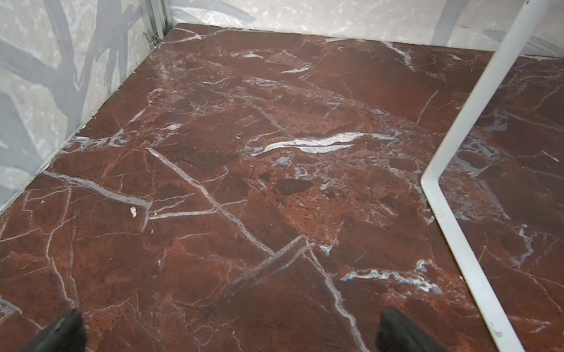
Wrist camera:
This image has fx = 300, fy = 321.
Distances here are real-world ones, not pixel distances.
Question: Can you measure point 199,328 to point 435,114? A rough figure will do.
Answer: 26 cm

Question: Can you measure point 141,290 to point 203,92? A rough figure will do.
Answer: 20 cm

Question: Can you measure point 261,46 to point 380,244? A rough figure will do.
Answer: 26 cm

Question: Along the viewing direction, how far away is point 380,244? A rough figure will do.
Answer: 21 cm

